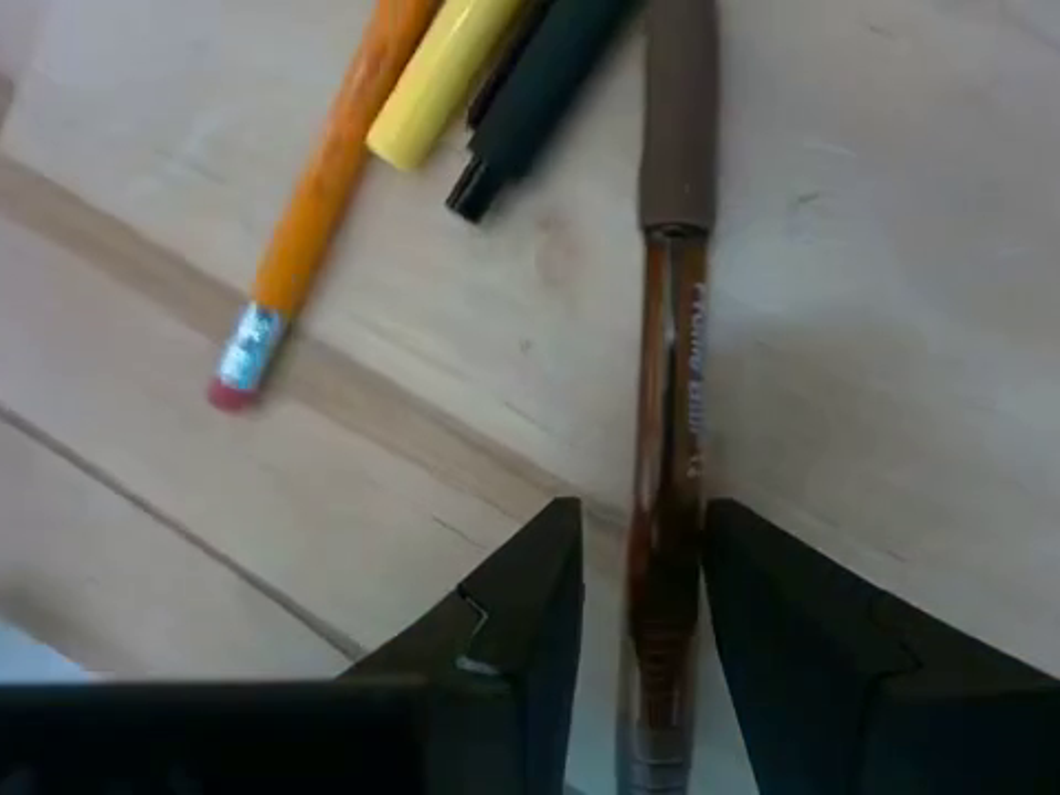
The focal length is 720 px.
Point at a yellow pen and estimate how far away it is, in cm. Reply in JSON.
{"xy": [447, 80], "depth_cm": 11.1}
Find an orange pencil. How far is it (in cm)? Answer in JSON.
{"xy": [321, 188], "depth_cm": 11.7}
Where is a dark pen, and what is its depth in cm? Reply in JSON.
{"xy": [539, 100], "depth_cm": 10.9}
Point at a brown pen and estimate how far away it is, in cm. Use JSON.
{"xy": [672, 378], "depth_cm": 10.5}
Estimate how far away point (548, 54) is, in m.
0.108
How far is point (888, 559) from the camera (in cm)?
10.8
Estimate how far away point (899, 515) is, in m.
0.107
